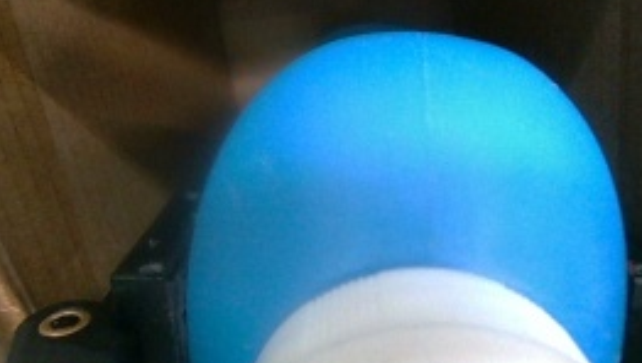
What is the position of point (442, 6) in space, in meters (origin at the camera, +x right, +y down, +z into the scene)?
(0.046, -0.067, 0.202)

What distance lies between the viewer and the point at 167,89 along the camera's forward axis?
148mm

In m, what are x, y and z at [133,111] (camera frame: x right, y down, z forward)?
(-0.044, -0.016, 0.124)

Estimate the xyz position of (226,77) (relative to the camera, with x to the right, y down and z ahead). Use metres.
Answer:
(-0.037, -0.041, 0.208)

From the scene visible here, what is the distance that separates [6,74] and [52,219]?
0.079 feet

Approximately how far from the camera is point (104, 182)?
0.106 m

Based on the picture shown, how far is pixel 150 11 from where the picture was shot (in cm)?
14.5

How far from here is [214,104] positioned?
0.188 meters

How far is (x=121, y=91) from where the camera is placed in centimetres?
12.0

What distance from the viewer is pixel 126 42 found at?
126 mm

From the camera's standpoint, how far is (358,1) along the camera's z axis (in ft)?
0.670

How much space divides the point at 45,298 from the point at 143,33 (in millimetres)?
84

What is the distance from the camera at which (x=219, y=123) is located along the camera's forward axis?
0.189m

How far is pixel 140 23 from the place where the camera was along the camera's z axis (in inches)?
5.38
